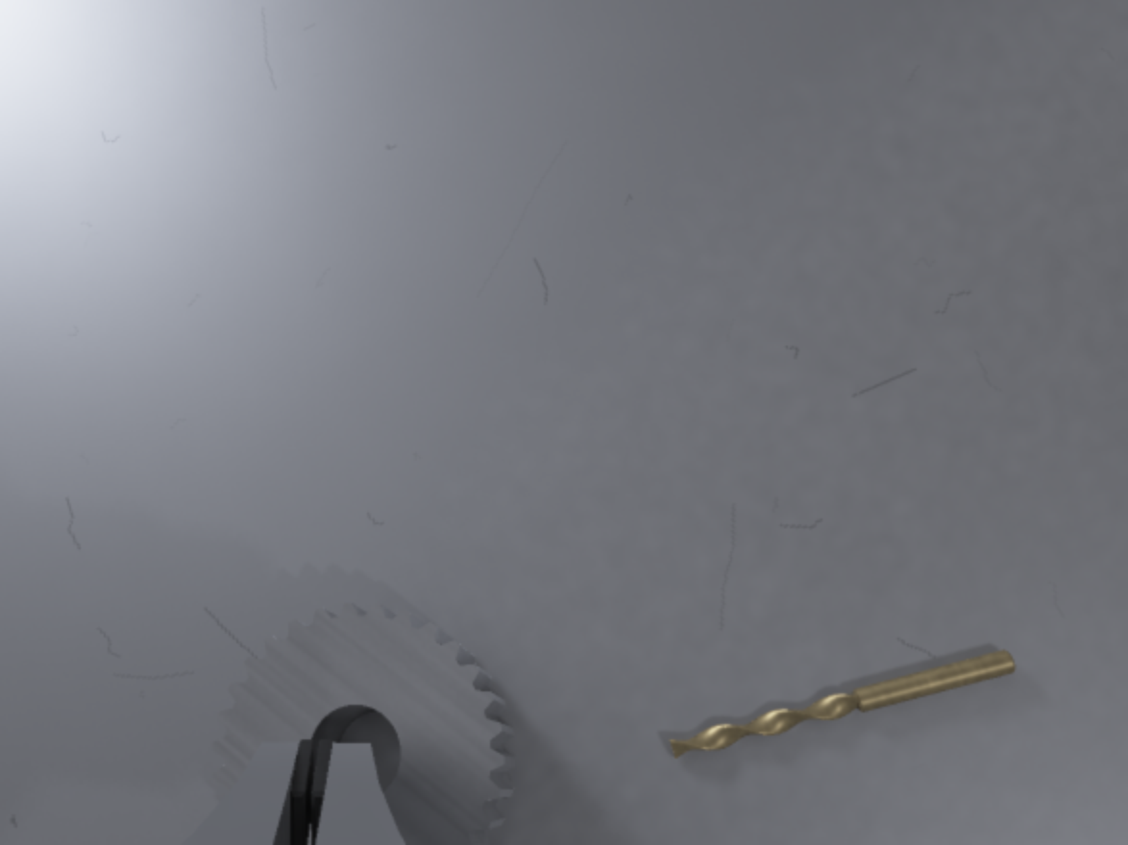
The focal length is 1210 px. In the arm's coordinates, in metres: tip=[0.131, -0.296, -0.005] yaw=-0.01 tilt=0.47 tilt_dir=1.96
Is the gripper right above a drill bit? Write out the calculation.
Drill bit: pixel (858, 700)
Spot straight below the gripper: (376, 772)
Error right in the picture ~ 0.075 m
Error up in the picture ~ 0.012 m
Picture right, in the arm's axes = (cos(yaw), sin(yaw)) = (cos(-0.01), sin(-0.01)) = (1.000, -0.010)
Picture up, in the arm's axes = (-sin(yaw), cos(yaw)) = (0.010, 1.000)
Move = error right * picture right + error up * picture up = 0.075 * (1.000, -0.010) + 0.012 * (0.010, 1.000) = (0.075, 0.011) m
Goal = tip + move = (0.131, -0.296) + (0.075, 0.011) = (0.206, -0.285) m
Distance to move = sqrt(0.075**2 + 0.011**2) = 0.076 m
Lined up (within 0.02 m)? 0.076 >= 0.02, so no
